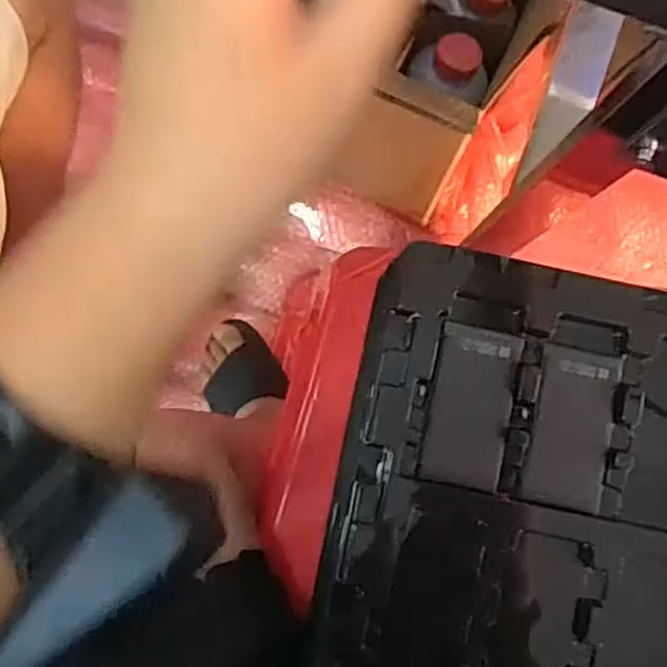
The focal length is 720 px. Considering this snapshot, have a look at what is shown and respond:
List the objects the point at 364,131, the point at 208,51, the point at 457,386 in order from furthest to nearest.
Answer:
the point at 364,131 → the point at 457,386 → the point at 208,51

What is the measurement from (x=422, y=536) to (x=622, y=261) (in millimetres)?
757

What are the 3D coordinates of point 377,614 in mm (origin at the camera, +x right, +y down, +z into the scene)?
(23, 148, 376)

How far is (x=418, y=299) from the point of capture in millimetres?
389

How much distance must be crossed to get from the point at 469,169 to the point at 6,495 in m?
0.831

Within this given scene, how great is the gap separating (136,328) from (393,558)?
242 millimetres

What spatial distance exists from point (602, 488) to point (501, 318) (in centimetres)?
10.9

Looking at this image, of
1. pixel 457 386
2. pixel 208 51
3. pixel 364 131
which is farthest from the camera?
pixel 364 131

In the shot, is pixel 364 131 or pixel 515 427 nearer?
pixel 515 427

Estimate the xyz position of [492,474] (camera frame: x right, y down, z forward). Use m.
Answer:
(0.086, 0.076, 0.387)

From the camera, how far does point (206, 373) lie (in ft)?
2.651

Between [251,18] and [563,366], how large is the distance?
0.955 feet

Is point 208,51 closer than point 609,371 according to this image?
Yes

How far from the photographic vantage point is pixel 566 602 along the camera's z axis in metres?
0.386

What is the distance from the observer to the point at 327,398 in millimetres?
500

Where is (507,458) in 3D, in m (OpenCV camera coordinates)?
(0.095, 0.068, 0.389)

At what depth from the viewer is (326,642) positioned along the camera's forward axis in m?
0.376

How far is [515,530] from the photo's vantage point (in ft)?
1.269

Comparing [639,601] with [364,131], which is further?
[364,131]

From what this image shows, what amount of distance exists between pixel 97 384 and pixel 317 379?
1.091ft

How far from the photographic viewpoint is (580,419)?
39.5cm

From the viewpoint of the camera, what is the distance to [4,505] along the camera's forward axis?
0.186m

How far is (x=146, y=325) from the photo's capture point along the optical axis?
188mm
